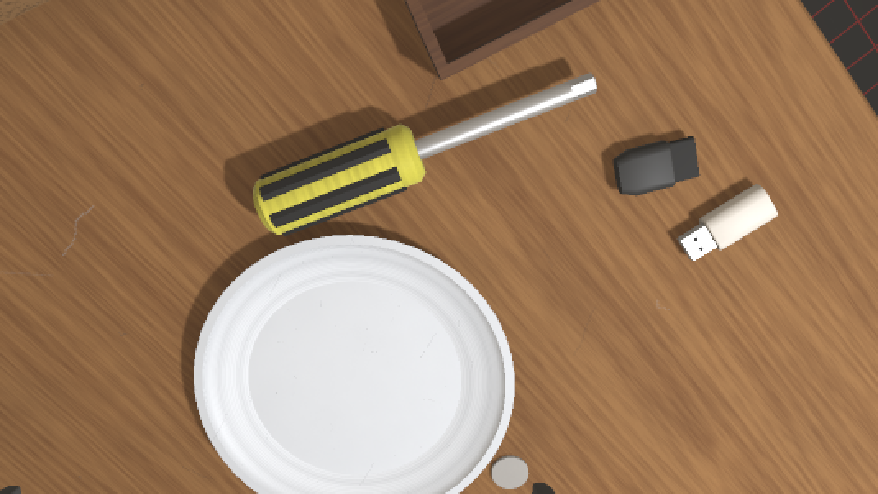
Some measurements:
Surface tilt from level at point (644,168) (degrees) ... 0°
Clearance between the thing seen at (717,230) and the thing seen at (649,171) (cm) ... 1.8 cm
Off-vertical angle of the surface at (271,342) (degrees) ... 90°
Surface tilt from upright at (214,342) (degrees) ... 61°
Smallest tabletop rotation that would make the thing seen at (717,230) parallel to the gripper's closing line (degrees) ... 36°
